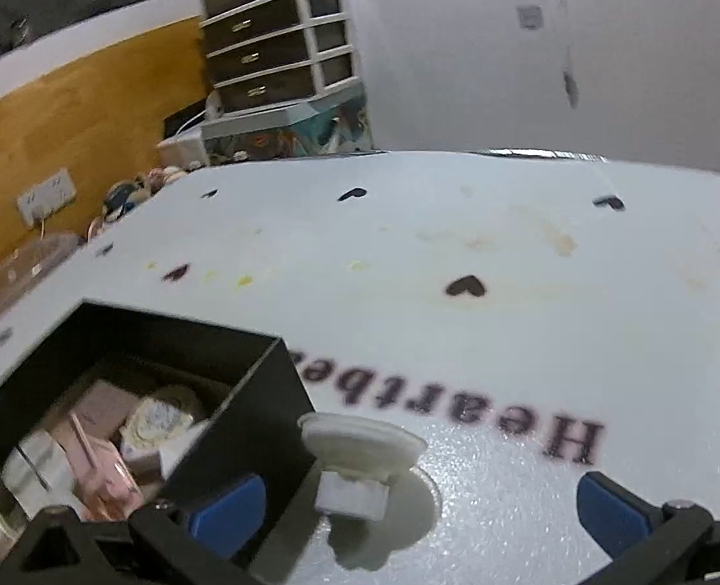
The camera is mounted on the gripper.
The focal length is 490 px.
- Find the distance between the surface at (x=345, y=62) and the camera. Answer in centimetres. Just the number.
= 117.0
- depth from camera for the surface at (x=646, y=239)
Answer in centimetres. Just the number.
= 32.1
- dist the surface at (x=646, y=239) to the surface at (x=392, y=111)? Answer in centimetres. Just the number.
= 103.8
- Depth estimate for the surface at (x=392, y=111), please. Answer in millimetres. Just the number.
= 1248
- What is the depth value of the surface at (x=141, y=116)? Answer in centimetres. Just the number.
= 127.4
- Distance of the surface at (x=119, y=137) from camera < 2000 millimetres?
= yes
